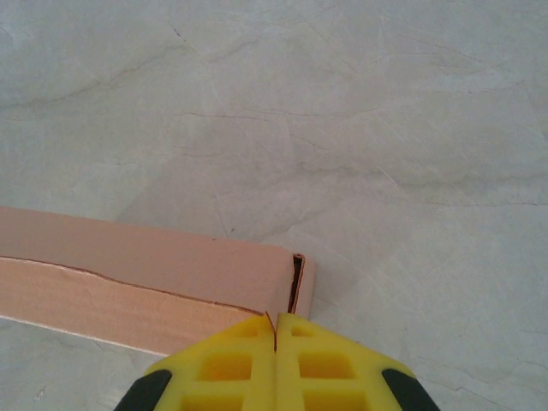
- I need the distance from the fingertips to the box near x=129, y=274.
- around 50 mm
